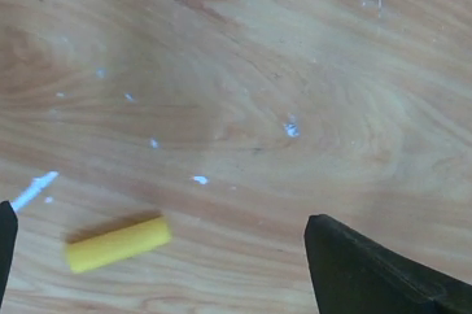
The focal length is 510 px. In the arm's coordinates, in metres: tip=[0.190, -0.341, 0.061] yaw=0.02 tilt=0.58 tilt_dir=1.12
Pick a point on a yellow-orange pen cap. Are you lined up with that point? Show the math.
Yellow-orange pen cap: at (131, 240)
Where the gripper would land: (123, 161)
Offset right in the picture ~ 0.001 m
Offset up in the picture ~ -0.032 m
Picture right, in the arm's axes = (cos(yaw), sin(yaw)) = (cos(0.02), sin(0.02)) = (1.000, 0.020)
Picture up, in the arm's axes = (-sin(yaw), cos(yaw)) = (-0.020, 1.000)
Move = offset right * picture right + offset up * picture up = 0.001 * (1.000, 0.020) + (-0.032) * (-0.020, 1.000) = (0.002, -0.032) m
Target = tip + move = (0.190, -0.341) + (0.002, -0.032) = (0.192, -0.373) m
Length of the move = sqrt(0.002**2 + (-0.032)**2) = 0.032 m
Lined up (within 0.02 m)? 0.032 >= 0.02, so no
